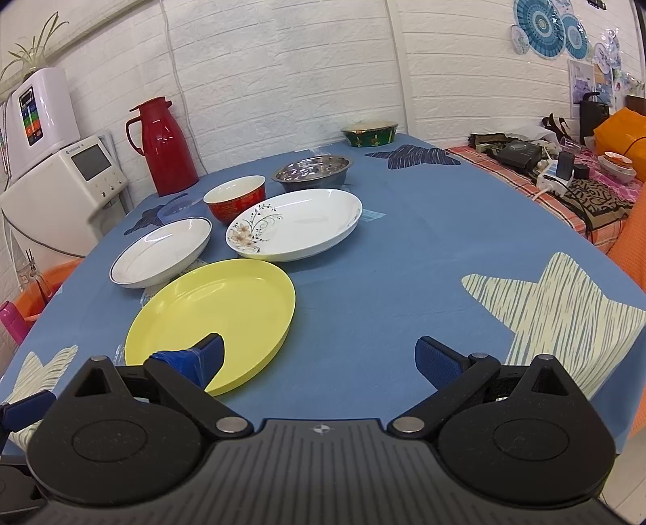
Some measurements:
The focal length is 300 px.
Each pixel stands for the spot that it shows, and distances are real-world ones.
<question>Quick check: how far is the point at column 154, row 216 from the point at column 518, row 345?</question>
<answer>The distance is about 726 mm.</answer>
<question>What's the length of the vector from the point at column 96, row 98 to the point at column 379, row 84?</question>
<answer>It's about 928 mm.</answer>
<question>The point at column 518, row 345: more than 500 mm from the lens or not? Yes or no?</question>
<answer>no</answer>
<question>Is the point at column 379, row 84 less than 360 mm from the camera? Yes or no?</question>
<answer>no</answer>
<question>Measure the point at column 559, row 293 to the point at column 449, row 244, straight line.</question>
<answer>Estimated: 138 mm.</answer>
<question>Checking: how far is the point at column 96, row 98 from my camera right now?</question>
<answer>666 mm from the camera.</answer>
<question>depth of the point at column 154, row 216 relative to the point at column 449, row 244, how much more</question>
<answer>Looks like 310 mm.</answer>
